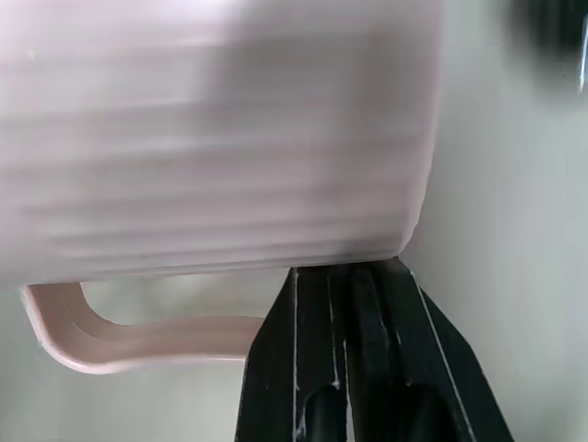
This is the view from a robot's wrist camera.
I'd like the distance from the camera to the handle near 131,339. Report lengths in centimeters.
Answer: 9.7 cm
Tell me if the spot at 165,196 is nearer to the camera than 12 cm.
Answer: Yes
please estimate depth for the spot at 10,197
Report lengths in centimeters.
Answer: 5.7 cm
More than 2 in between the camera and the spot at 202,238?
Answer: Yes
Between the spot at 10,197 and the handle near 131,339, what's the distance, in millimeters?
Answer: 52 mm
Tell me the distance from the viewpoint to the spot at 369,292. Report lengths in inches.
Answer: 2.7 in
